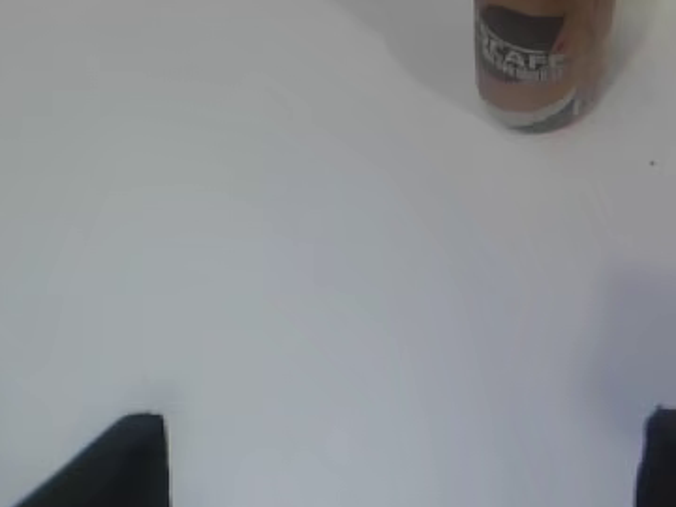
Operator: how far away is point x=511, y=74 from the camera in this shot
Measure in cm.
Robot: Close to 39.1 centimeters.
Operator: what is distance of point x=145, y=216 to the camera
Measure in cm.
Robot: The camera is 44.9 centimeters from point x=145, y=216.
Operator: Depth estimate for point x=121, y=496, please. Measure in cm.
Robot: Approximately 10.2 centimeters.
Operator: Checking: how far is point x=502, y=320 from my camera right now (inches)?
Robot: I'd estimate 15.8 inches.
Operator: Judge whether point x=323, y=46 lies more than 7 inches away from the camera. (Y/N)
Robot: Y
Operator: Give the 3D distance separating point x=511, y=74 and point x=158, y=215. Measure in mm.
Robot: About 180 millimeters, straight-line.
